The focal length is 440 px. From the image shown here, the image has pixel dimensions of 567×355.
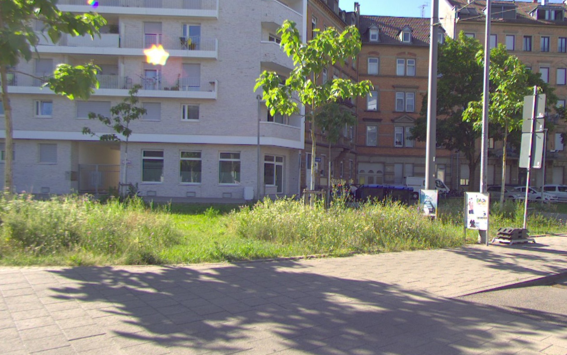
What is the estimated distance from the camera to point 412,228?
33.3 feet

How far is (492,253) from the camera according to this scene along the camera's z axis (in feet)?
29.2

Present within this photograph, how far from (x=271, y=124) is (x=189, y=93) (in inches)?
236

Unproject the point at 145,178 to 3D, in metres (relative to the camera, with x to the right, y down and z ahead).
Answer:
(-9.90, 0.08, 33.08)

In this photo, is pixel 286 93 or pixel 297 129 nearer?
pixel 286 93

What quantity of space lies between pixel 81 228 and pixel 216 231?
3.23 metres

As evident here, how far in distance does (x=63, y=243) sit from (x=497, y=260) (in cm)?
797

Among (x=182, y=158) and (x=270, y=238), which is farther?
(x=182, y=158)

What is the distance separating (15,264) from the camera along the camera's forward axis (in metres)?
6.69

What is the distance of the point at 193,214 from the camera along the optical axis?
52.8 ft

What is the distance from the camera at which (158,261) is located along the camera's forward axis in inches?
280

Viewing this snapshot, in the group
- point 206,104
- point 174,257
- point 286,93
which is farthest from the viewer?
point 206,104

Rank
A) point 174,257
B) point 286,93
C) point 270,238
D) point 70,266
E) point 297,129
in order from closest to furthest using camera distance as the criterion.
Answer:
point 70,266
point 174,257
point 270,238
point 286,93
point 297,129

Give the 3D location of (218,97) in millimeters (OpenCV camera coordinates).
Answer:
(-4540, -5439, 32193)

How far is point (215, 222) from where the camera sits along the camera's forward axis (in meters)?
13.4

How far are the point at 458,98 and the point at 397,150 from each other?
682 inches

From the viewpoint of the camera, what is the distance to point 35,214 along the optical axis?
28.2 ft

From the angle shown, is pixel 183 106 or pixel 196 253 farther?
pixel 183 106

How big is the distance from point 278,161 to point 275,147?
1.24 m

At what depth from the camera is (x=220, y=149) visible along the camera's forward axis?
32.7 meters

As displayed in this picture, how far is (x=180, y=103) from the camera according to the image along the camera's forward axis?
32397 millimetres

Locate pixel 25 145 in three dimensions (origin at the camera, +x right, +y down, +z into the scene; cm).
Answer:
(-1830, -216, 3345)

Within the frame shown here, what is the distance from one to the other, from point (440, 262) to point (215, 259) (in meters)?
3.96
